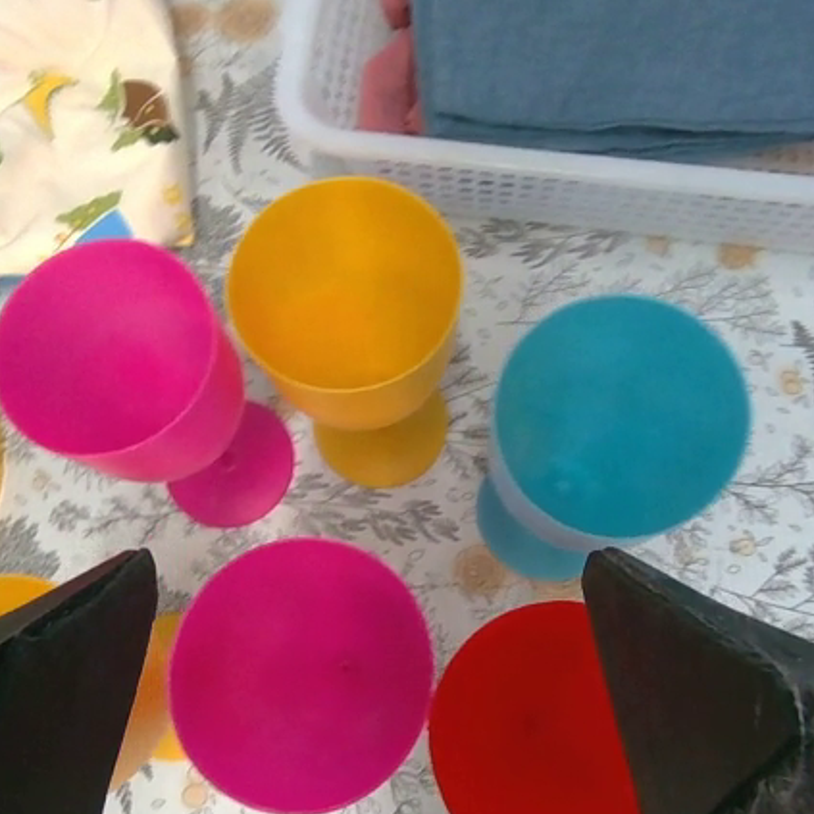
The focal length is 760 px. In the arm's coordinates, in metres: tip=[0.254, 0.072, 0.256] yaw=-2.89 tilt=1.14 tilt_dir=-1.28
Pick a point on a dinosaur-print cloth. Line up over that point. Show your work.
Dinosaur-print cloth: pixel (31, 120)
Spot straight below the gripper: (399, 601)
Gap right in the picture ≈ -0.219 m
Gap up in the picture ≈ 0.290 m
Picture right, in the arm's axes = (cos(yaw), sin(yaw)) = (cos(-2.89), sin(-2.89)) = (-0.969, -0.249)
Picture up, in the arm's axes = (-sin(yaw), cos(yaw)) = (0.249, -0.969)
Move = gap right × picture right + gap up × picture up = -0.219 × (-0.969, -0.249) + 0.290 × (0.249, -0.969) = (0.284, -0.226) m
Goal = tip + move = (0.254, 0.072) + (0.284, -0.226) = (0.538, -0.154) m
Length of the move = √(0.284² + (-0.226)²) = 0.363 m
Lined up to begin with (within 0.02 m)? 0.363 ≥ 0.02, so no
